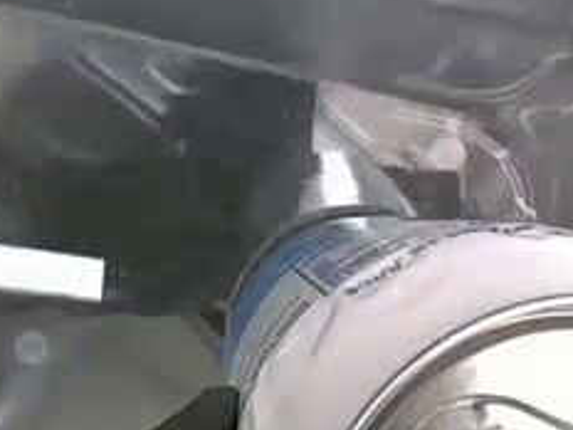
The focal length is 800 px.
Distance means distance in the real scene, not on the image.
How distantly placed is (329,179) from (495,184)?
40 mm

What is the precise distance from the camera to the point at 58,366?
0.628 ft

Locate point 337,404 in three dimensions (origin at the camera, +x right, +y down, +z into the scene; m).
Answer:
(0.005, 0.017, 0.072)

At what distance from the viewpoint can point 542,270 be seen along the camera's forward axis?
0.07m

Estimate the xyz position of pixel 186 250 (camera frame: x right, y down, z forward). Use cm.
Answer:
(-2.2, 0.9, 19.0)

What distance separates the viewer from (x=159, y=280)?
0.19 m

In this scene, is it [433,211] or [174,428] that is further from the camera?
[433,211]

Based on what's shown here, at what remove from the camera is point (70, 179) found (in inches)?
7.35

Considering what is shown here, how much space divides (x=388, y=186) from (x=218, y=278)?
0.04 m

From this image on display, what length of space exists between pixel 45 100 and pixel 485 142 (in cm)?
9.9

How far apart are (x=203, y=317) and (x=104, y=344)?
0.077 feet

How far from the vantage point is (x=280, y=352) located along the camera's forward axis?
0.291 feet

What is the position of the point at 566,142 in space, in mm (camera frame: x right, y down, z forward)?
(68, -18, 190)

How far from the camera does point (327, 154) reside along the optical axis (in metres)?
0.19

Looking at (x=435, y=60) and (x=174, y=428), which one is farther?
(x=435, y=60)

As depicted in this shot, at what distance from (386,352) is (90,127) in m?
0.13

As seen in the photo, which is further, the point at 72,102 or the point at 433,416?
the point at 72,102

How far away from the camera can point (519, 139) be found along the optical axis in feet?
0.62

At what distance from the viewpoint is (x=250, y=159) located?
18.7 cm

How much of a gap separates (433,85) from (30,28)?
3.49 inches

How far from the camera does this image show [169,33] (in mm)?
184
